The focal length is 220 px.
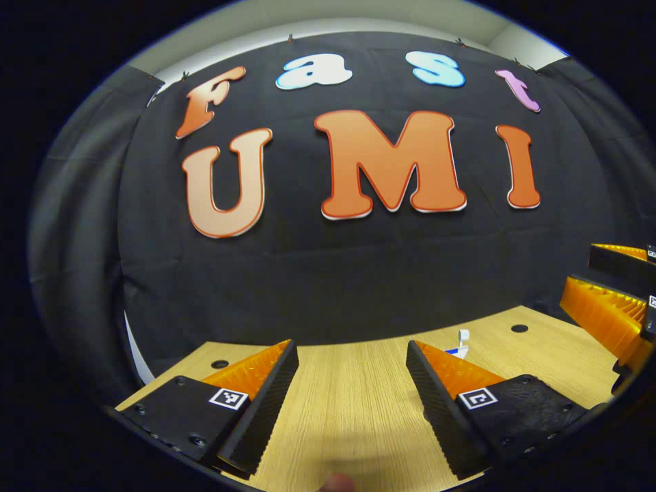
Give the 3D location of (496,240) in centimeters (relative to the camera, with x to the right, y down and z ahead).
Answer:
(36.9, -1.7, 37.8)

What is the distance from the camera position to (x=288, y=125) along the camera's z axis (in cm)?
36.9

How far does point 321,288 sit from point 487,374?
1.183 feet

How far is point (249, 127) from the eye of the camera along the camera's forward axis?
370mm

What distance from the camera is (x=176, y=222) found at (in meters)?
0.418

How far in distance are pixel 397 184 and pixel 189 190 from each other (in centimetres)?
43.3

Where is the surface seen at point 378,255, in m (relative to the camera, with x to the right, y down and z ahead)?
(0.095, 0.019, 0.399)

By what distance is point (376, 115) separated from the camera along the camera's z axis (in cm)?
36.3

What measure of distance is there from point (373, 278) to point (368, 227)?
0.365 ft

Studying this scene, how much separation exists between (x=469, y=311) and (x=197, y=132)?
786mm

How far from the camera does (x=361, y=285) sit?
1.339ft

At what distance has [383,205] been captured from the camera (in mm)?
384

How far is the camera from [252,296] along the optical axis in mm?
427

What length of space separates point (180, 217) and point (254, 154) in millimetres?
235

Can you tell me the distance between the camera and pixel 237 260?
418 mm

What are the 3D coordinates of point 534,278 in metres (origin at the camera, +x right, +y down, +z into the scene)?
(0.549, 0.097, 0.382)

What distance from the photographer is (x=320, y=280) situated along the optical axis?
41.0 cm

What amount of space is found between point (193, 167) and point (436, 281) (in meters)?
0.592
